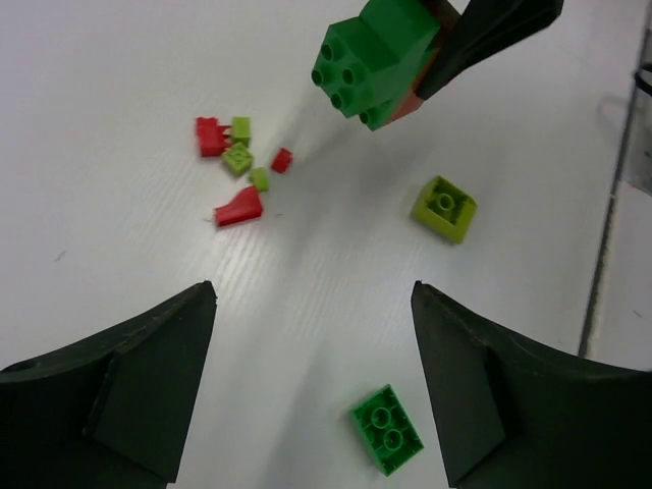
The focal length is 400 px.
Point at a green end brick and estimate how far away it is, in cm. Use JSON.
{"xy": [236, 157], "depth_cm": 28.0}
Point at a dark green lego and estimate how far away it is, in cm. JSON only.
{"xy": [374, 53], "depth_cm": 18.8}
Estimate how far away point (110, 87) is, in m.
0.276
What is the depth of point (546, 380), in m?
0.060
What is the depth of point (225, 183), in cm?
28.3
